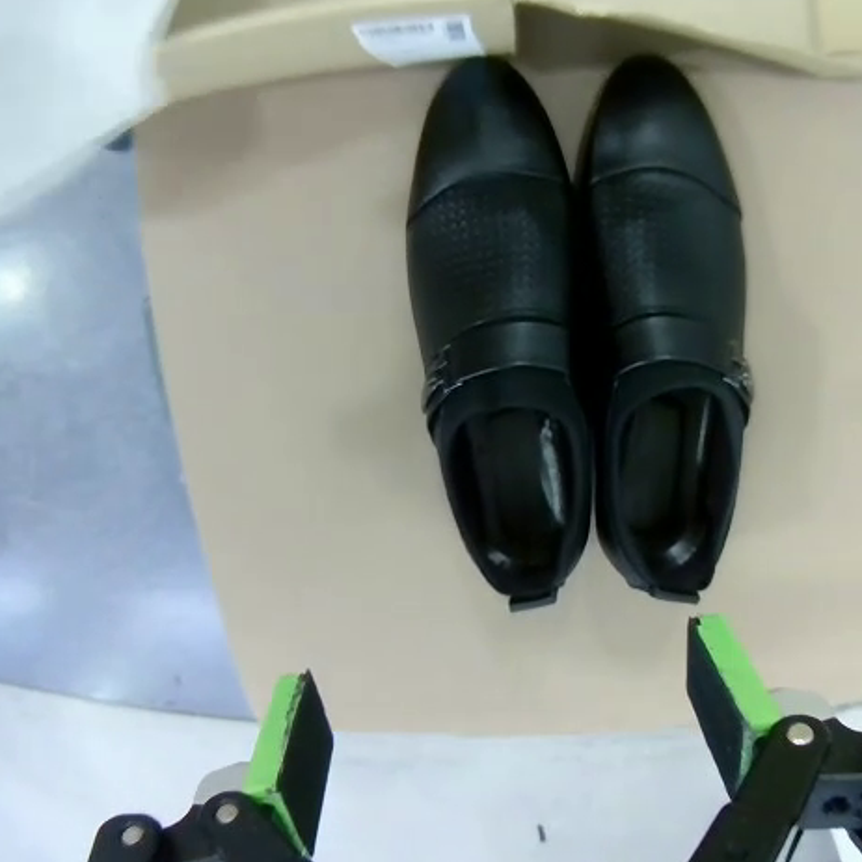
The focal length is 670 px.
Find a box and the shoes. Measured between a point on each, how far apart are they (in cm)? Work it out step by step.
Box: pixel (337, 43), depth ≈ 26.5 cm
Shoes: pixel (507, 267), depth ≈ 29.7 cm
Difference in the image plane ≈ 13.1 cm
Depth difference = 29.7 - 26.5 = 3.2 cm
Distance = √(difference in the image plane² + depth difference²) = √(13.1² + 3.2²) = 13.5 cm
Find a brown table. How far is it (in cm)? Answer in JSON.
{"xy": [323, 451], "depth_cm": 40.5}
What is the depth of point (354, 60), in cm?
29.9
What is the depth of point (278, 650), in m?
0.466
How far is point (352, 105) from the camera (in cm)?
32.8
